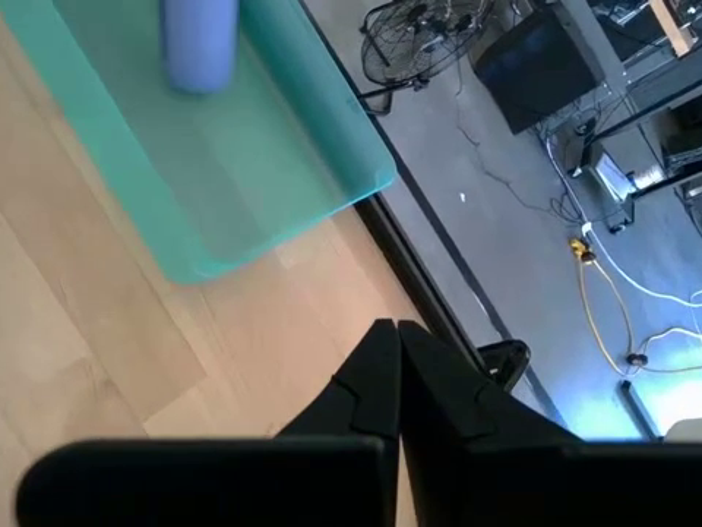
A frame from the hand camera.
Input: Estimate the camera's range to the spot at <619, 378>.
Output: 2435 mm, roughly.
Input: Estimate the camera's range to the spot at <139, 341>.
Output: 277 mm, roughly.
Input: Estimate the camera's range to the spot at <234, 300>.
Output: 322 mm, roughly.
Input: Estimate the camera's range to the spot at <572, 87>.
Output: 2380 mm, roughly.
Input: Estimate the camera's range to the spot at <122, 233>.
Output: 291 mm, roughly.
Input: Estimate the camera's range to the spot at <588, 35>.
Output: 2359 mm, roughly.
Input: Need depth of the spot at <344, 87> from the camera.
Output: About 375 mm from the camera.
